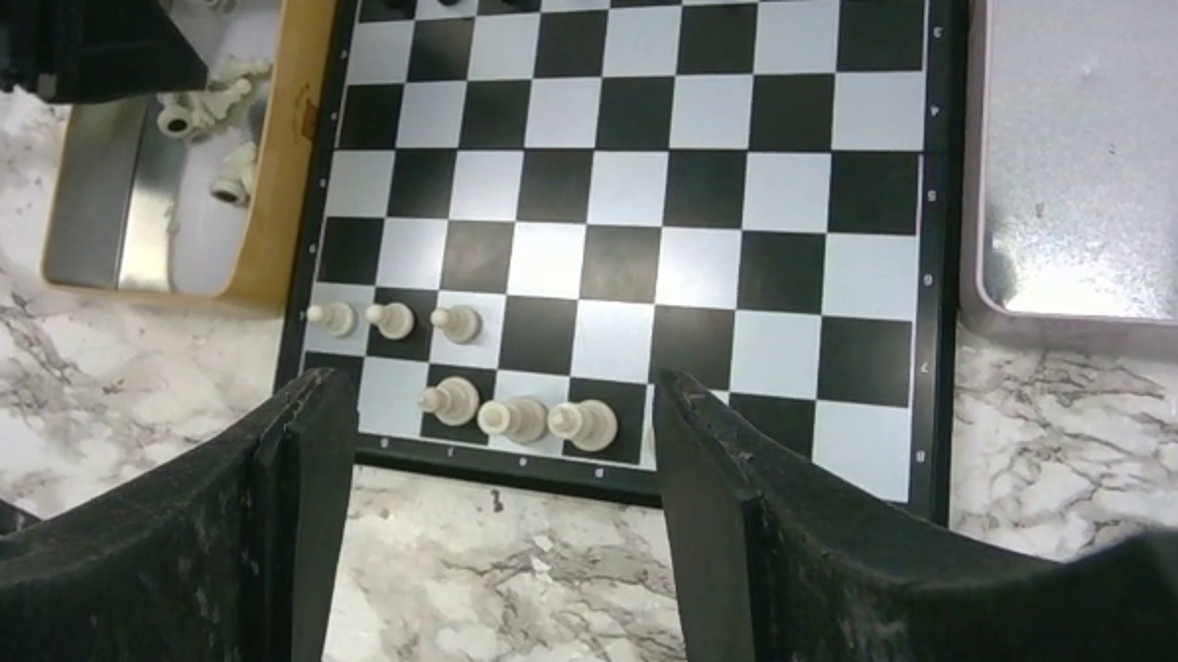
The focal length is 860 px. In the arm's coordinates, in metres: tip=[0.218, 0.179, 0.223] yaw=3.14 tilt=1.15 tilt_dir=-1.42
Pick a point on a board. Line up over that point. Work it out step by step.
Board: pixel (639, 166)
Where the gripper would land: (690, 451)
Gap right in the image ≈ -0.011 m
Gap up in the image ≈ 0.114 m
Image right, in the arm's axes = (cos(yaw), sin(yaw)) = (cos(3.14), sin(3.14)) = (-1.000, 0.002)
Image up, in the arm's axes = (-sin(yaw), cos(yaw)) = (-0.002, -1.000)
Move = gap right · image right + gap up · image up = -0.011 · (-1.000, 0.002) + 0.114 · (-0.002, -1.000) = (0.011, -0.114) m
Target = tip + move = (0.218, 0.179) + (0.011, -0.114) = (0.229, 0.065) m
Length of the move = √(0.011² + (-0.114)²) = 0.115 m
Lined up already (within 0.02 m)? 0.115 ≥ 0.02, so no
